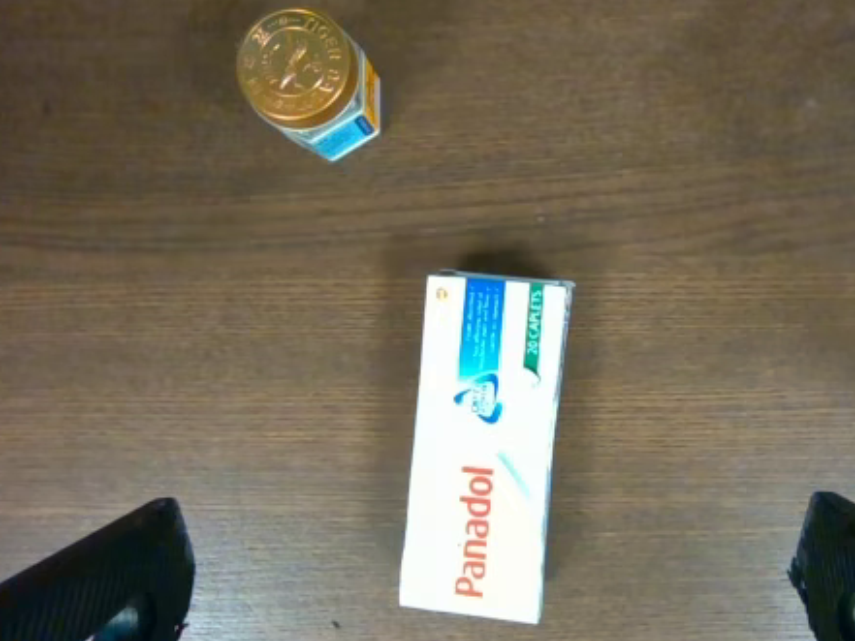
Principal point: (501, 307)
Compute the offset of the gold lid from the fingertips (where they meet when closed) in the camera frame, x right, y down, z forward, in metres.
Answer: (-0.066, -0.113, 0.113)
